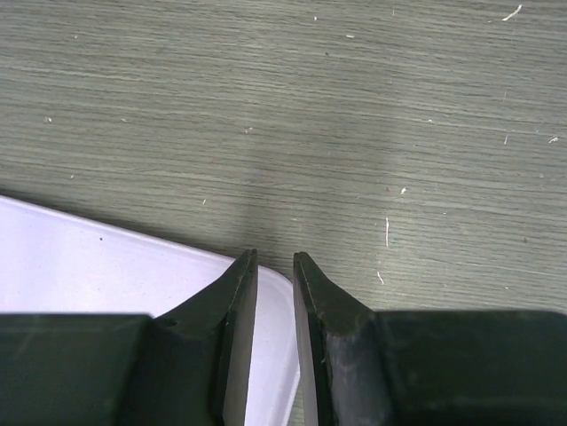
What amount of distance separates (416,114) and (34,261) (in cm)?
23.8

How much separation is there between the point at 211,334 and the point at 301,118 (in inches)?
6.17

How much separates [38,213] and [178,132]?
0.318 feet

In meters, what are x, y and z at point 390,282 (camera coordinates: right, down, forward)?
(0.061, 0.040, 0.199)

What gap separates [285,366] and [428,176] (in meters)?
0.136

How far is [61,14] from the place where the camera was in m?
0.198

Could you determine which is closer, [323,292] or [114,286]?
[323,292]

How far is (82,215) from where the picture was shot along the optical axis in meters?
0.203

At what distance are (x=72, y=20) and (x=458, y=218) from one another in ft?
0.811

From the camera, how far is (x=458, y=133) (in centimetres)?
19.4

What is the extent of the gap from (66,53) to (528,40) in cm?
25.9

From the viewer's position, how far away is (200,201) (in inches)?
7.89

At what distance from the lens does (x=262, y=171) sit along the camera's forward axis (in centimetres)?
19.9

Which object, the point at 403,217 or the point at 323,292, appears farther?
the point at 403,217

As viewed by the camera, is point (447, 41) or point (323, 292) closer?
point (323, 292)

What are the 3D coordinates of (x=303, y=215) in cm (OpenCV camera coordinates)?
(1.1, 0.1, 19.9)

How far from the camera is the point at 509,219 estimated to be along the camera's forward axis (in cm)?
19.5

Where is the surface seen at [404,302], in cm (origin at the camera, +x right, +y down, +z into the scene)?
(6.9, 5.1, 19.9)

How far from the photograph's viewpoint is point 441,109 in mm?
194

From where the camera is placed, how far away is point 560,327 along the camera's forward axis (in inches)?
1.30

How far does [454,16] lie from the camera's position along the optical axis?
19.1 centimetres
